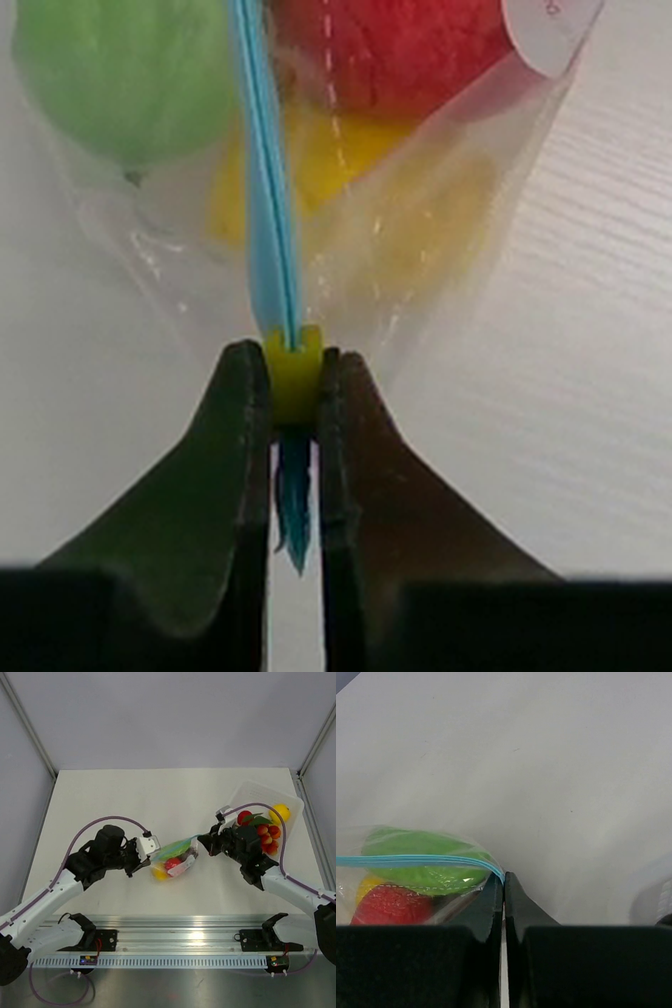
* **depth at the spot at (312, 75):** 20.9 cm
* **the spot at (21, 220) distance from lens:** 31.7 cm
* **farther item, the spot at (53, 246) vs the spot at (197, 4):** The spot at (53, 246)
